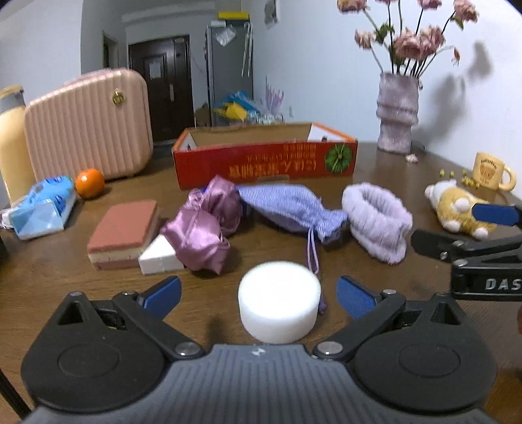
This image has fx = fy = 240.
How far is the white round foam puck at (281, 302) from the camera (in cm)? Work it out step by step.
Physical span ≈ 5.4 cm
Opposite edges: (238, 302), (318, 302)
Span in the image = 318 − 238 = 80 px
Distance = focal length × physical span ÷ span in the image = 240 × 5.4 ÷ 80 = 16.2 cm
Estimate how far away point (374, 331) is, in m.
0.067
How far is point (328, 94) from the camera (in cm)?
131.4
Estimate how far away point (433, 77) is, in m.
0.579
